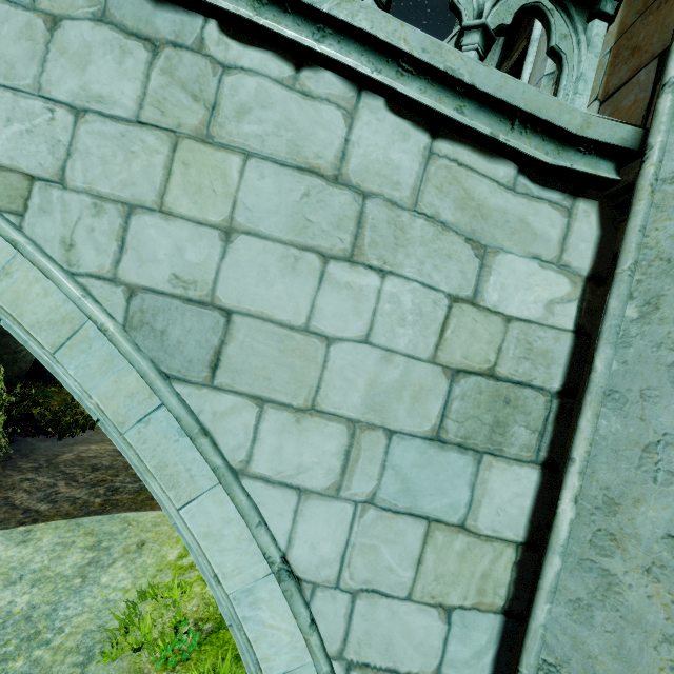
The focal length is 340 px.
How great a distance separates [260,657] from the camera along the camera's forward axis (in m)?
1.82

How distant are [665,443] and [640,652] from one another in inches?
31.7

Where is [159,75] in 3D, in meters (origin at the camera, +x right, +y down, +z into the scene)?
(-0.95, -1.40, 1.80)

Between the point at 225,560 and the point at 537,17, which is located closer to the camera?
the point at 225,560

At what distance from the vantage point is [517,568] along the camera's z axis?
188 centimetres

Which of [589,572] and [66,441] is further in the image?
[66,441]

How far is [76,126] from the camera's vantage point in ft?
5.91

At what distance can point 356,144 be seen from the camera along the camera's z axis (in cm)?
183

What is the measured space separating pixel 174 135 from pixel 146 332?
1073 mm

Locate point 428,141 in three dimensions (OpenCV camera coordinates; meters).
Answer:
(0.50, -1.07, 1.85)

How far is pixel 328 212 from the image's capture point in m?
1.83

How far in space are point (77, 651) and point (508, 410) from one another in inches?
251

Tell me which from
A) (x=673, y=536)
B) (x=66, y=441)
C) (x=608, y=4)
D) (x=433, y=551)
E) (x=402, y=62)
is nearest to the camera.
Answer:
(x=673, y=536)

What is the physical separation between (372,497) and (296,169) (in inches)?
72.8

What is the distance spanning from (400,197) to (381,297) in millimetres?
556

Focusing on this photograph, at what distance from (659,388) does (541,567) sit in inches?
37.1

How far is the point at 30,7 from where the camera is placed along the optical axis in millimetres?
1799

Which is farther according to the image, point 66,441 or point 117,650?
point 66,441

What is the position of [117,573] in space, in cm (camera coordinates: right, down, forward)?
(-369, 397, 566)

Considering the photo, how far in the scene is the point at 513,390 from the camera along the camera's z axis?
187 centimetres

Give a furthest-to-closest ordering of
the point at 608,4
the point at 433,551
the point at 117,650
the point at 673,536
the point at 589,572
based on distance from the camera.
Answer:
the point at 117,650
the point at 608,4
the point at 433,551
the point at 589,572
the point at 673,536

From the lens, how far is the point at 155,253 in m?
1.81

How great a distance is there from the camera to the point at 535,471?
1.87m
